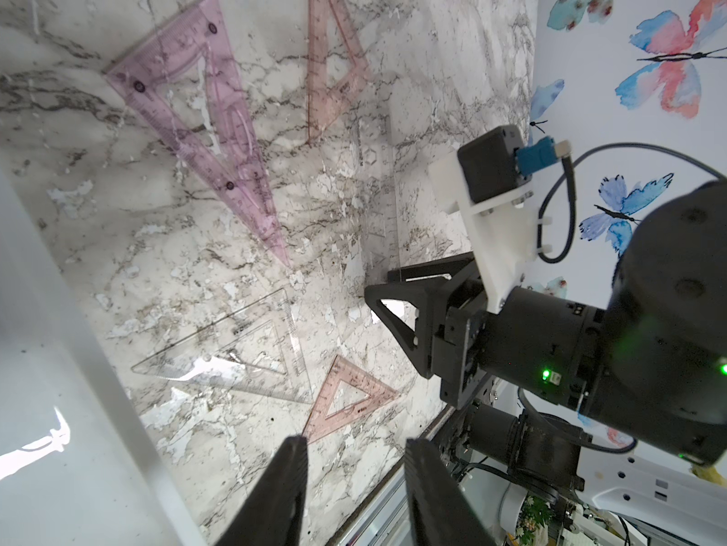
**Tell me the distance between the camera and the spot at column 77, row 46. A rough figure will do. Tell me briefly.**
11 centimetres, roughly.

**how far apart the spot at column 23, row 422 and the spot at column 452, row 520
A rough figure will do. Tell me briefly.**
Somewhere around 16 centimetres.

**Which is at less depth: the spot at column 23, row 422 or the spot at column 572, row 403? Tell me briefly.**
Looks like the spot at column 23, row 422.

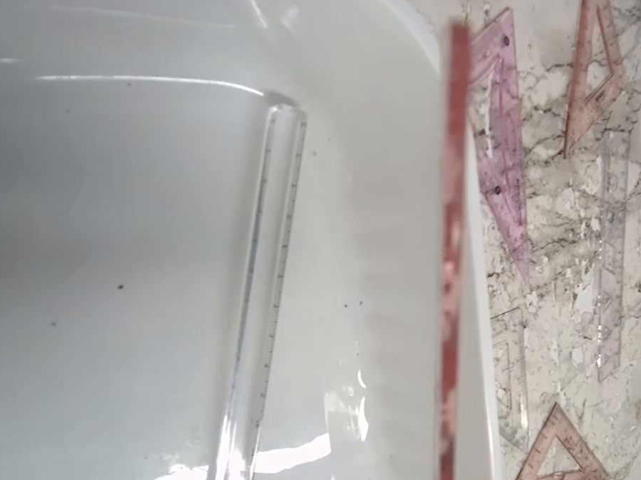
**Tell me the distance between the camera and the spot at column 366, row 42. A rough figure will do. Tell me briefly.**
14 centimetres, roughly.

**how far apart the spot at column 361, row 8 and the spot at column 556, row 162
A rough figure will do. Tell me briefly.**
Somewhere around 19 centimetres.

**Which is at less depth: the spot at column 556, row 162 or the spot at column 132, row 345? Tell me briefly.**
Looks like the spot at column 132, row 345.

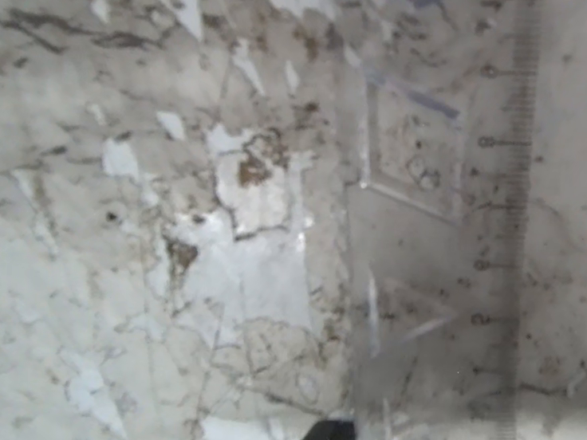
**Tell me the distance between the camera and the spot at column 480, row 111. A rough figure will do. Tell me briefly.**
8 centimetres, roughly.

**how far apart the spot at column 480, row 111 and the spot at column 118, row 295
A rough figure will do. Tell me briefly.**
Somewhere around 7 centimetres.

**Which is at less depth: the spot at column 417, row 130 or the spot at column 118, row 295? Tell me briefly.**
Looks like the spot at column 417, row 130.

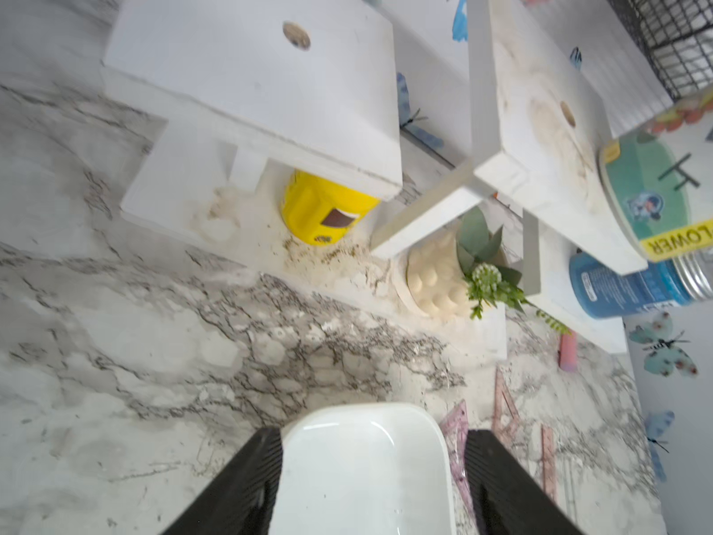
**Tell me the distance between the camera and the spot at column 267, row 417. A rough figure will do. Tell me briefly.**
26 centimetres, roughly.

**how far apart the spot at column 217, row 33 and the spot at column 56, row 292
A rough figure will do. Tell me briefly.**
Somewhere around 20 centimetres.

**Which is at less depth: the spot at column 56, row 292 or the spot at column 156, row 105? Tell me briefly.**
Looks like the spot at column 156, row 105.

